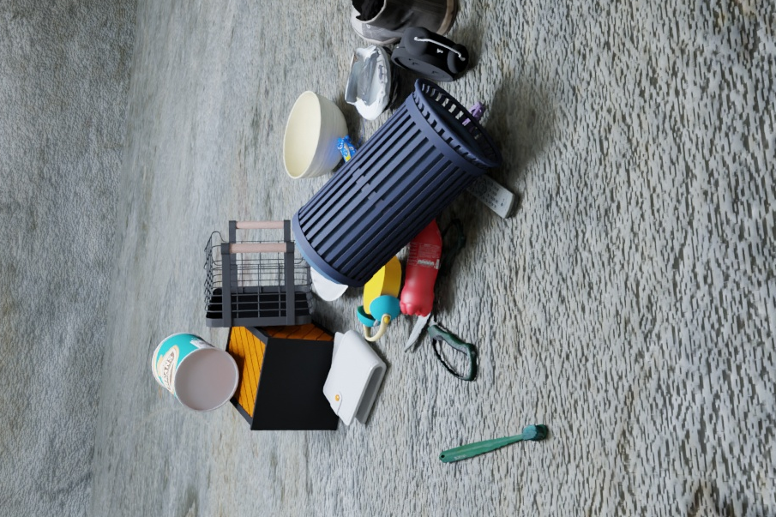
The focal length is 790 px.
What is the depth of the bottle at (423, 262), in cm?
100.9
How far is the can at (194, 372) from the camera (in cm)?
125.4
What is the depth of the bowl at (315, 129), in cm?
133.6
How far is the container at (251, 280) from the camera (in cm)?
127.7
